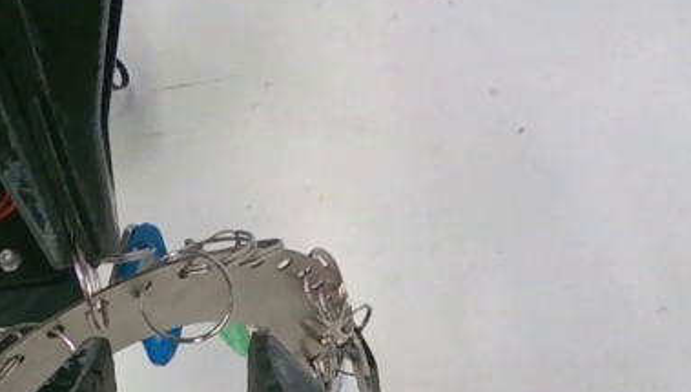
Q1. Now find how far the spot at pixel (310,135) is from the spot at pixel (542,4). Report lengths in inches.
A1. ~7 inches.

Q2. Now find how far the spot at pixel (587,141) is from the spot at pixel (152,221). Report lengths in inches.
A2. ~10 inches.

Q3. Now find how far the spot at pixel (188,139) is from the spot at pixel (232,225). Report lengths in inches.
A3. ~3 inches.

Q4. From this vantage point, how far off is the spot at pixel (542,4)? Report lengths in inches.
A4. ~23 inches.

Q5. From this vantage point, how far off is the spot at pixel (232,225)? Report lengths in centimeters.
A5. ~47 centimeters.

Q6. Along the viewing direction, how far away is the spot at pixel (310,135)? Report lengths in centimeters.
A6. ~51 centimeters.

